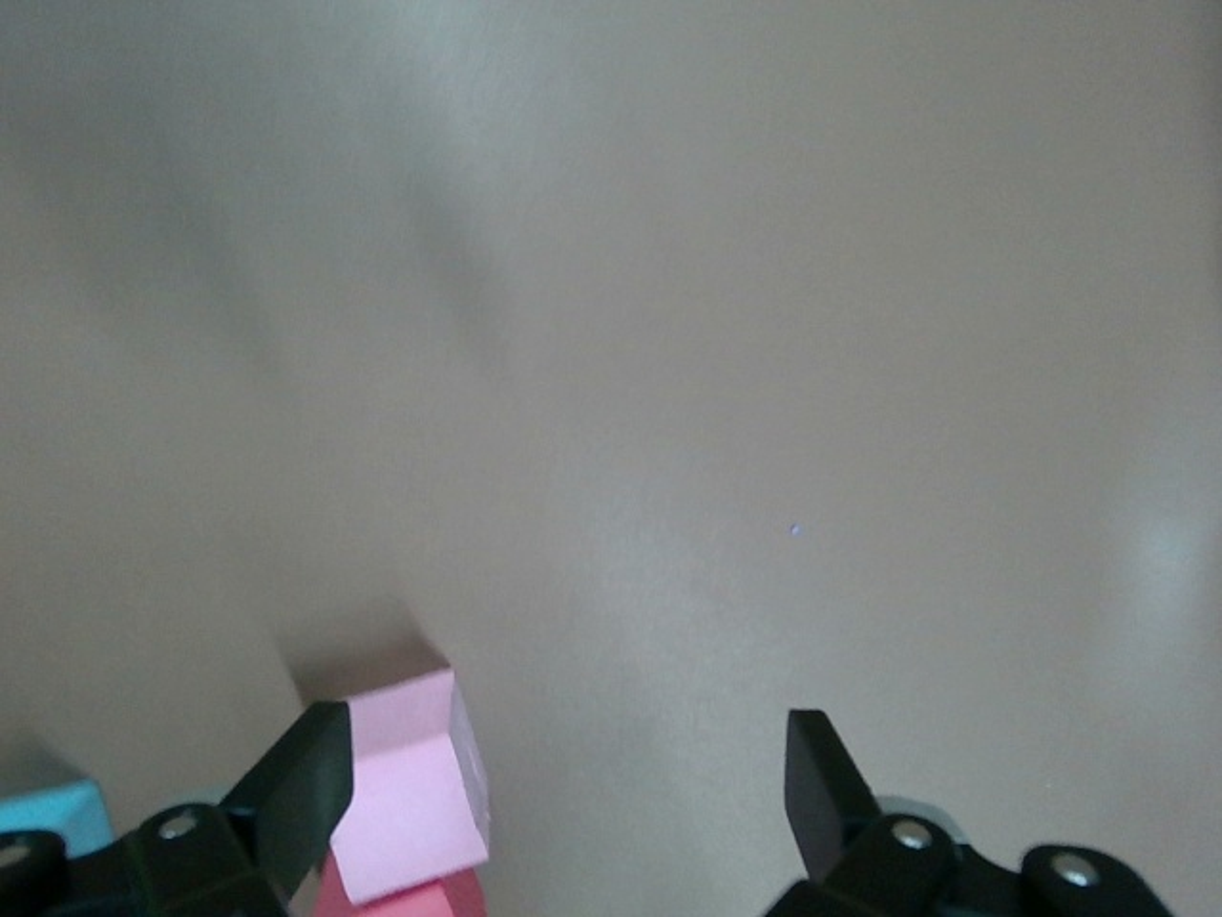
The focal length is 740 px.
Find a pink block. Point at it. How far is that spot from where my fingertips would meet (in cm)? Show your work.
Where the fingertips would meet: pixel (570, 746), depth ~ 16.4 cm
Pink block: pixel (413, 826), depth ~ 29.6 cm
Forward = object depth - fingertip depth = 29.6 - 16.4 = 13.2 cm
Right of the fingertips ~ -7.2 cm
Down from the fingertips ~ 8.2 cm
Distance = sqrt(forward**2 + right**2 + down**2) = sqrt(13.2**2 + (-7.2)**2 + 8.2**2) = 17.1 cm
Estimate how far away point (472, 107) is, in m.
0.317
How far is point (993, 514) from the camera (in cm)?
39.4
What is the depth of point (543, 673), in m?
0.364
